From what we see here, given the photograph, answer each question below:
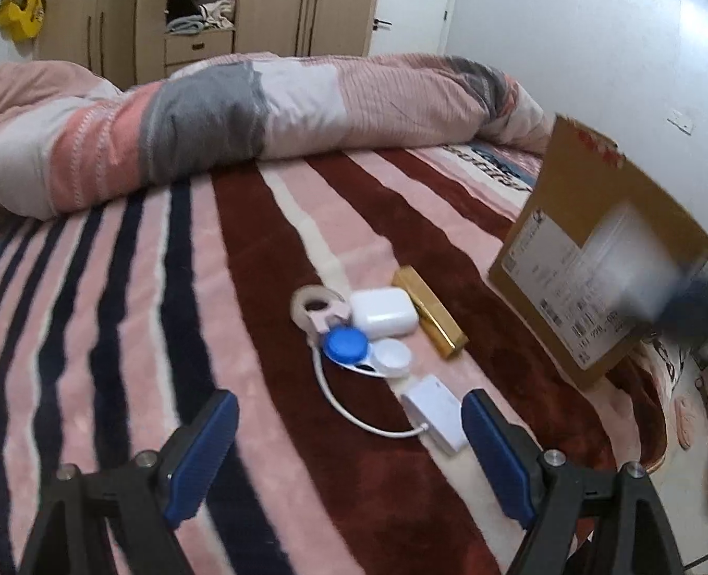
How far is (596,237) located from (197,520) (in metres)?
0.320

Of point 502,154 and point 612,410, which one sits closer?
point 612,410

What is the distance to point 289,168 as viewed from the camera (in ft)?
1.517

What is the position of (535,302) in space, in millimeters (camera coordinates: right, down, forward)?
(163, 11, 256)

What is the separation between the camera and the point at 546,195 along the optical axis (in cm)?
21.5

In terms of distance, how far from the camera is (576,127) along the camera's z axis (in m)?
0.165

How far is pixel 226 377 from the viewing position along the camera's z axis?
199 millimetres

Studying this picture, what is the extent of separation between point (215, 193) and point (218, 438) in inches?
15.11

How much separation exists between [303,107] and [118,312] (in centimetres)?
38.7

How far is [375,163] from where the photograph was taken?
1.655 ft

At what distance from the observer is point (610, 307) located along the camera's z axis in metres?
0.186

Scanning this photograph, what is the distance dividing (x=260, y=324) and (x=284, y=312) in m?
0.021

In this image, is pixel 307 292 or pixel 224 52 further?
pixel 224 52

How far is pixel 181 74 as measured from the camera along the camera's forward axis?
737mm

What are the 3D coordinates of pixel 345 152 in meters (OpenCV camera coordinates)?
(-0.014, -0.239, 0.531)

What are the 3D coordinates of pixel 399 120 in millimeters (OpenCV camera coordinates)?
(86, -316, 542)

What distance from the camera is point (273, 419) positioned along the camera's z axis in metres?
0.184

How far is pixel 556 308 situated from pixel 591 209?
0.093 m

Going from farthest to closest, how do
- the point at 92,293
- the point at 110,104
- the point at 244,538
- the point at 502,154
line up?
the point at 502,154 > the point at 110,104 > the point at 92,293 > the point at 244,538

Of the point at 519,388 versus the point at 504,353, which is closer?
the point at 519,388

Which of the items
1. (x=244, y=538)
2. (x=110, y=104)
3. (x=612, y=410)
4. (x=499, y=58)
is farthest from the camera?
(x=499, y=58)

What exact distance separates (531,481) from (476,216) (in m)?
0.381

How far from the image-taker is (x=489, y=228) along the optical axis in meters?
0.369
